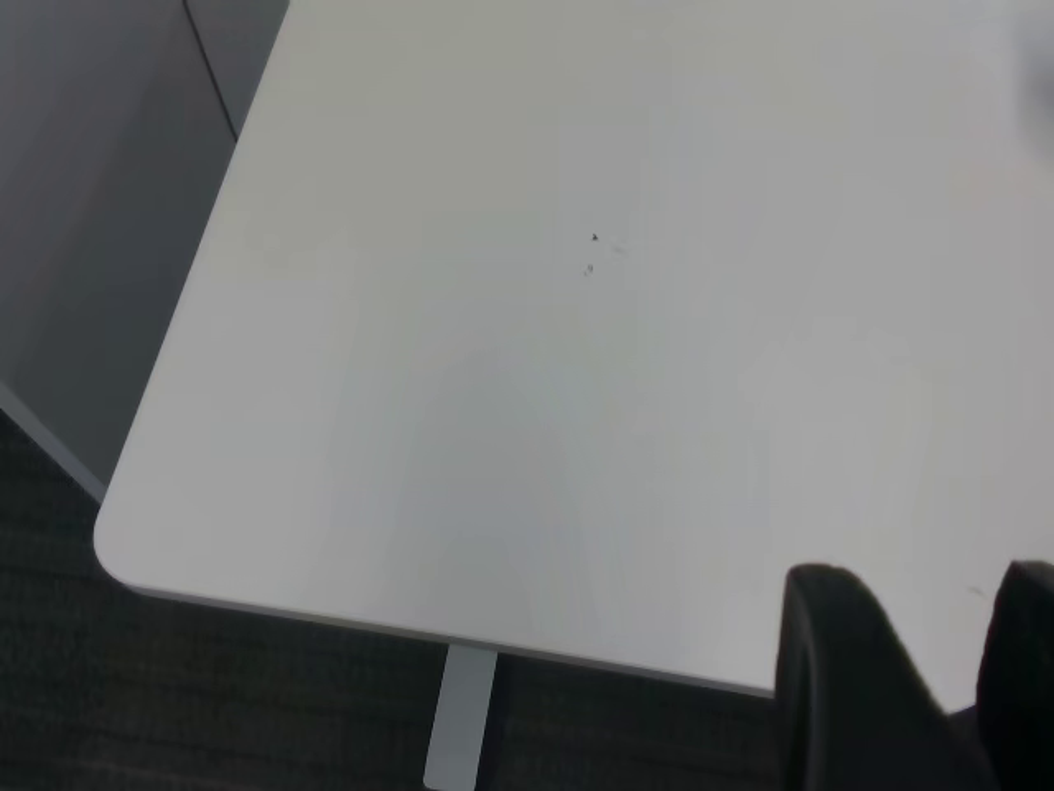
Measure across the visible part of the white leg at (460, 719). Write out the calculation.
Real size ≈ 5.5 cm
Endpoints: (436, 715), (484, 724)
Size in the image = √((484 - 436)² + (724 - 715)²) = 49 px
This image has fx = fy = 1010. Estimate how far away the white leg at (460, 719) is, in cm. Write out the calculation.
Depth = focal length × real size / size in the image = 1010 × 5.5 / 49 = 113.4 cm
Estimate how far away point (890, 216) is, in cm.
57.7
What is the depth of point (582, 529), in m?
0.50
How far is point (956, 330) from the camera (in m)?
0.54
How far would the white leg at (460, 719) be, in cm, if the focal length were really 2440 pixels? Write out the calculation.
Depth = focal length × real size / size in the image = 2440 × 5.5 / 49 = 273.9 cm
